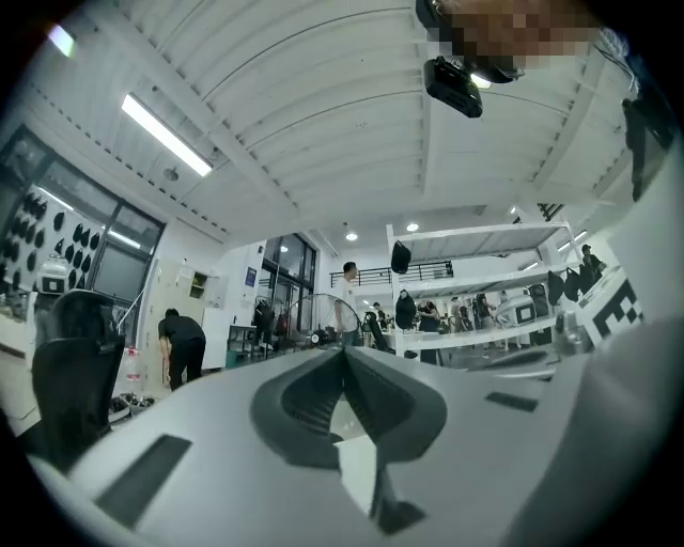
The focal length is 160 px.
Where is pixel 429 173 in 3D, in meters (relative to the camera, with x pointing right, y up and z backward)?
(0.979, 1.097, -1.509)

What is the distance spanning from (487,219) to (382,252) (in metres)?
4.466

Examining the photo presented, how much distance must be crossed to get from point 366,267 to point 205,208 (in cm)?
634.4

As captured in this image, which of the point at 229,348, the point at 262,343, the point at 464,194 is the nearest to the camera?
the point at 464,194

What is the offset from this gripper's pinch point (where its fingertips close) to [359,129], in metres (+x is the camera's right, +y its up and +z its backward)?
(0.172, 1.454, -1.171)

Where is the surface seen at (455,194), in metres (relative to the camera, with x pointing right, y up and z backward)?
(1.576, 1.058, -1.826)

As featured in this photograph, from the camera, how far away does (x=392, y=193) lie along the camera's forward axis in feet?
6.721

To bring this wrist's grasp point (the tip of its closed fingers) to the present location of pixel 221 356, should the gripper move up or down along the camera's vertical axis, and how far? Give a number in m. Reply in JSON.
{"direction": "down", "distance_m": 1.415}

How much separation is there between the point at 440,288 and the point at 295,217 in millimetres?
2228

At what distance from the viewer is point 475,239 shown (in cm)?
123.4

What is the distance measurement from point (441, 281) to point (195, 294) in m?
3.260

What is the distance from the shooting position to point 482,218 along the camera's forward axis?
4491 mm

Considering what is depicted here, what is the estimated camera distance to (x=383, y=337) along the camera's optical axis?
2265 mm

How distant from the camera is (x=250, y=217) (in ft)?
8.449

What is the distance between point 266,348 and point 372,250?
18.993ft

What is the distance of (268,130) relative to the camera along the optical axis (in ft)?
4.034

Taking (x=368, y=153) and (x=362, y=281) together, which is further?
(x=362, y=281)

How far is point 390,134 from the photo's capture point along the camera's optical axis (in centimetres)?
130.0

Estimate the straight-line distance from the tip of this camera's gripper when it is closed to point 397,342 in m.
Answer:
1.082

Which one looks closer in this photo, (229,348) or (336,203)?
(336,203)

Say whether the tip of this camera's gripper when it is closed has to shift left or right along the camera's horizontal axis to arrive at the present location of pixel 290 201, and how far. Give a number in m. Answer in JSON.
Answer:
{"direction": "left", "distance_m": 0.771}

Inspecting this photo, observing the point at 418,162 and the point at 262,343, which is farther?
the point at 262,343

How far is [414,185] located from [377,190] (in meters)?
0.504

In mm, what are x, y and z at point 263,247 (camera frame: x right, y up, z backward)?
(-2147, 668, -4163)

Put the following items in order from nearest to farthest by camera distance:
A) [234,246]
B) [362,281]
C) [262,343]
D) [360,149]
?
[360,149], [234,246], [262,343], [362,281]

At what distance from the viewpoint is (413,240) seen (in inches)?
51.29

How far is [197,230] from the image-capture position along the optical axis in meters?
2.432
